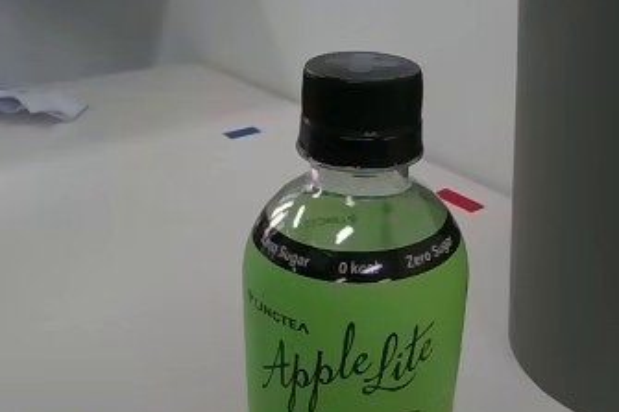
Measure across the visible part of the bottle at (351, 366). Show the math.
Physical span: about 5.8 cm
Edges: (248, 366), (457, 366)
Span in pixels = 457 - 248 = 209 px
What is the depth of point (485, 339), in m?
0.433
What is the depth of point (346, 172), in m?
0.177
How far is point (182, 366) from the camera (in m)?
0.398
